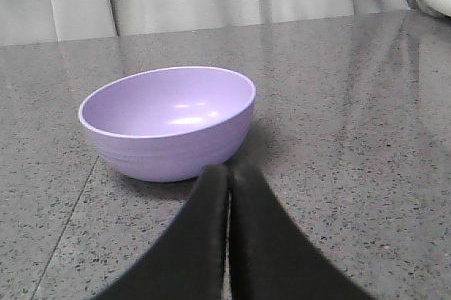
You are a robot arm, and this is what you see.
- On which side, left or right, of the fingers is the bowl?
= left
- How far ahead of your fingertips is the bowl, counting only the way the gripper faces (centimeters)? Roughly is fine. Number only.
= 28
